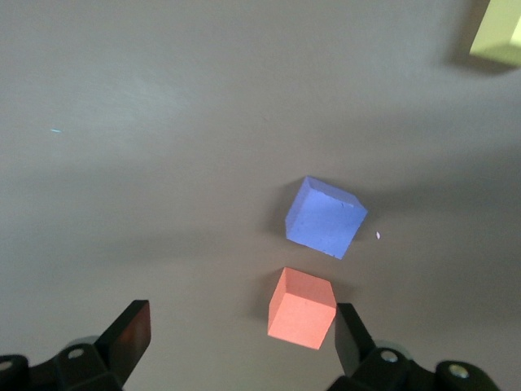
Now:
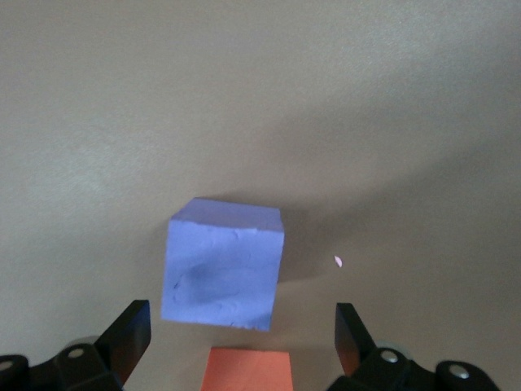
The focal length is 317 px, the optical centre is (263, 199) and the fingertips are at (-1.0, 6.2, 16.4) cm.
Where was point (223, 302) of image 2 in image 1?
[323, 238]
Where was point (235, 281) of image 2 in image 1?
[333, 229]
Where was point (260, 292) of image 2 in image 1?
[343, 237]
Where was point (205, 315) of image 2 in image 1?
[311, 243]
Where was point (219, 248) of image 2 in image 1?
[331, 209]
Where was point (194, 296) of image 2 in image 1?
[309, 231]
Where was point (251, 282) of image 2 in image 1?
[341, 231]
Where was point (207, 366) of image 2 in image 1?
[281, 276]
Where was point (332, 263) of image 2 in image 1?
[374, 235]
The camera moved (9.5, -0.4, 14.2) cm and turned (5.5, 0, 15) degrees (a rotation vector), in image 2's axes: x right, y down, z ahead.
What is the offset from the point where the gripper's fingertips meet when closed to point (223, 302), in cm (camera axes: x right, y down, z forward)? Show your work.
Match in image 1: (323, 238)
Lens distortion: small
With the camera's turn undone = (323, 238) rotated by (-5.5, 0, -15) degrees = (336, 252)
Parallax in x = 336 - 223 = 113 px
Pixels from centre = 336 - 263 = 73 px
Depth = (focal length · move right - pixels from centre · move ahead) / parallax = (317 · 9.5 - 73 · 14.2) / 113 = (3011.5 - 1036.6) / 113 = 1974.9 / 113 = 17.5 cm
Right of the camera = (x - centre x) · depth / focal length = (223 - 263) · 17.5 / 317 = -2.2 cm
Down from the camera = (y - centre y) · depth / focal length = (302 - 199) · 17.5 / 317 = 5.7 cm
From the fingertips = (right, down, depth) - fingertips = (-2.2, 5.7, 17.5) - (-1.0, 6.2, 16.4) = (-1.2, -0.5, 1.1) cm
Is that point where the fingertips would close? maybe
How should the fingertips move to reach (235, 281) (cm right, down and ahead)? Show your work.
Match in image 1: (333, 229)
Lens distortion: small
With the camera's turn undone = (333, 229) rotated by (-5.5, 0, -15) degrees = (343, 240)
Parallax in x = 343 - 235 = 108 px
Pixels from centre = 343 - 263 = 80 px
Depth = (focal length · move right - pixels from centre · move ahead) / parallax = (317 · 9.5 - 80 · 14.2) / 108 = (3011.5 - 1136) / 108 = 1875.5 / 108 = 17.4 cm
Right of the camera = (x - centre x) · depth / focal length = (235 - 263) · 17.4 / 317 = -1.5 cm
Down from the camera = (y - centre y) · depth / focal length = (281 - 199) · 17.4 / 317 = 4.5 cm
From the fingertips = (right, down, depth) - fingertips = (-1.5, 4.5, 17.4) - (-1.0, 6.2, 16.4) = (-0.5, -1.7, 1.0) cm
Is that point where the fingertips would close? maybe
